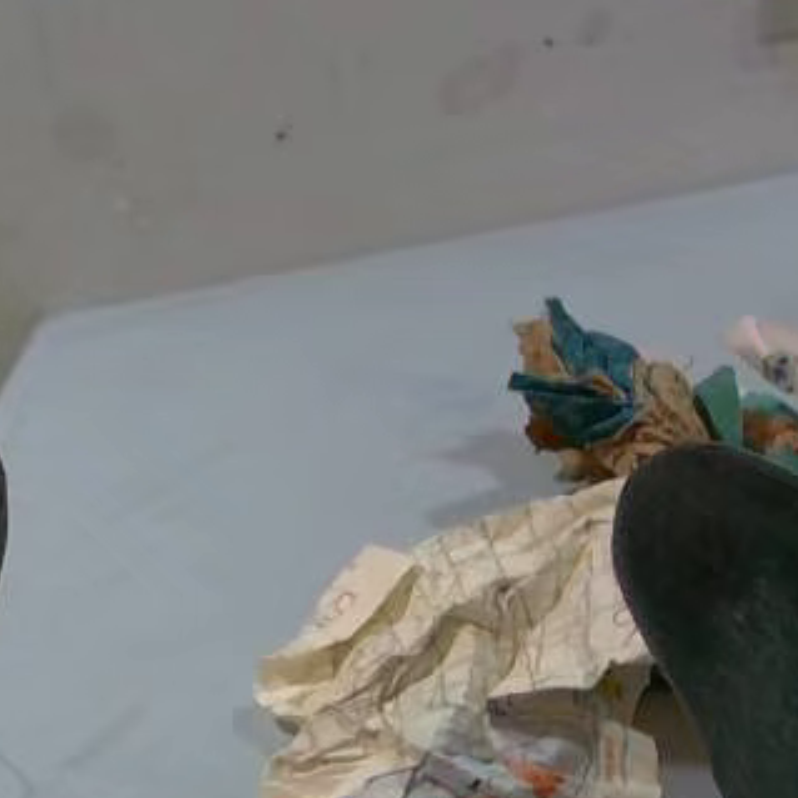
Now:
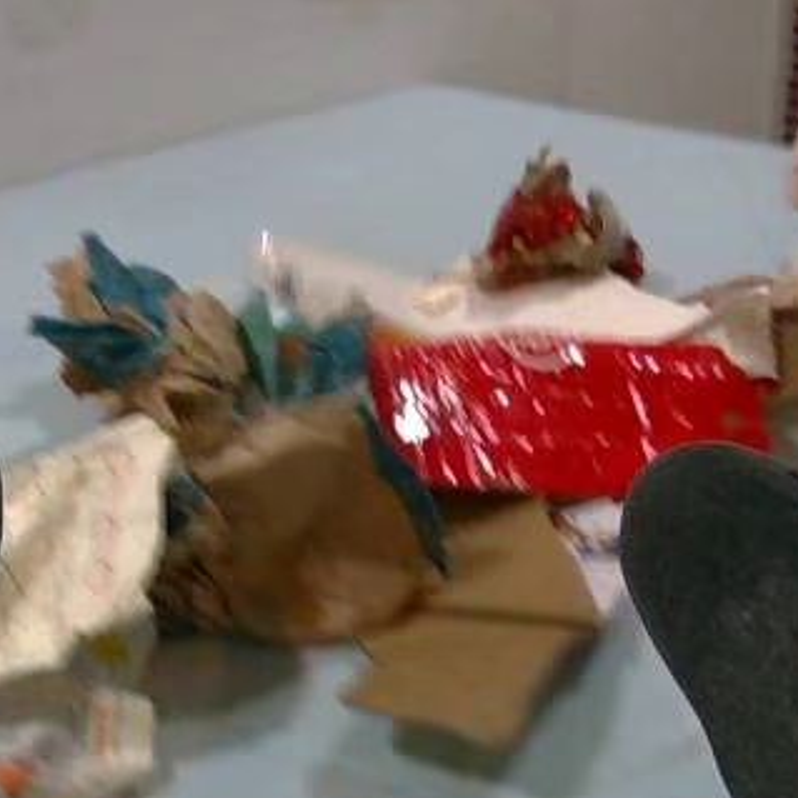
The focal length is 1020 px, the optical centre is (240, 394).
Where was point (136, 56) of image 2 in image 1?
[561, 123]
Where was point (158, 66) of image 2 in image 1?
[582, 133]
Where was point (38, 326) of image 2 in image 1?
[514, 382]
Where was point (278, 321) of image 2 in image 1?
[746, 400]
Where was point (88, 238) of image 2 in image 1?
[551, 303]
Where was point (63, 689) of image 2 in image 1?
[578, 713]
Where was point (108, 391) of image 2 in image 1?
[571, 450]
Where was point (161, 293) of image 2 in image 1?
[624, 361]
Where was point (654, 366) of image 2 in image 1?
out of view
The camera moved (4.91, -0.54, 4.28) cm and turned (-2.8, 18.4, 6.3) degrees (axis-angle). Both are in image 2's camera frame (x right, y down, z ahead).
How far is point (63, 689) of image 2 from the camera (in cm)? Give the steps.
In image 1: (578, 713)
Lens distortion: small
With the camera's turn undone = (578, 713) rotated by (2.8, -18.4, -6.3) degrees = (265, 624)
Disparity in x = 265 - 63 = 202 px
Pixels from centre = 265 - 240 = 25 px
Depth = (focal length × move right - pixels from centre × move ahead) / disparity = (1020 × 4.91 - 25 × 4.28) / 202 = (5008.2 - 107) / 202 = 4901.2 / 202 = 24.3 cm
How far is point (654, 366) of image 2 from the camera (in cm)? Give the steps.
In image 1: out of view, so can't triangulate
Estimated depth ≈ 31.0 cm
